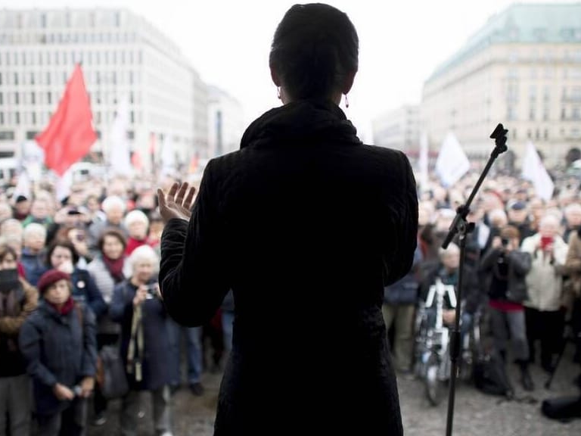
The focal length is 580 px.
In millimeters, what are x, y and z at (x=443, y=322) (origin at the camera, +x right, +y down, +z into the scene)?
(1710, 1169, 6478)

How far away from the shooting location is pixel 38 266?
6.05m

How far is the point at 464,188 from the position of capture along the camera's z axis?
693 inches

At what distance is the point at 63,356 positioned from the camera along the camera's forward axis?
4612mm

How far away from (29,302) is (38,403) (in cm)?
82

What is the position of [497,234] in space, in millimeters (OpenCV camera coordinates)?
(2810, 220, 7879)

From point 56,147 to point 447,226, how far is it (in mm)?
6616

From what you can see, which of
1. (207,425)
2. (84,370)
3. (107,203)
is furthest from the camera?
(107,203)

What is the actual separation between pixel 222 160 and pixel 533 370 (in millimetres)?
7047

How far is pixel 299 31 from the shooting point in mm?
1452

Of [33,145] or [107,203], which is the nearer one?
[107,203]

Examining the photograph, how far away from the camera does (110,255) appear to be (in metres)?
6.02

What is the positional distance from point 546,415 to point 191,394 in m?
3.74

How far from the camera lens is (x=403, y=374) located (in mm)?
7170

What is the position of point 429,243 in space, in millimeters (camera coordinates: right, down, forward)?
(1839, 335, 7685)

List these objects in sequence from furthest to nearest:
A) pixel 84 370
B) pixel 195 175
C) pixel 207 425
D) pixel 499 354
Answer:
pixel 195 175 → pixel 499 354 → pixel 207 425 → pixel 84 370

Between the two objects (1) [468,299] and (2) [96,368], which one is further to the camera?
(1) [468,299]

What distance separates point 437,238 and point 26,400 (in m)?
5.14

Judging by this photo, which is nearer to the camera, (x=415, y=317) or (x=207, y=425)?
(x=207, y=425)

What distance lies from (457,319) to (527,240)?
5239mm

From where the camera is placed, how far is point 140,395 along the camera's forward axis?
5.30 metres

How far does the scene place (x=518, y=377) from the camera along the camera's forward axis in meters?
7.04

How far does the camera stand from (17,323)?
15.4 ft
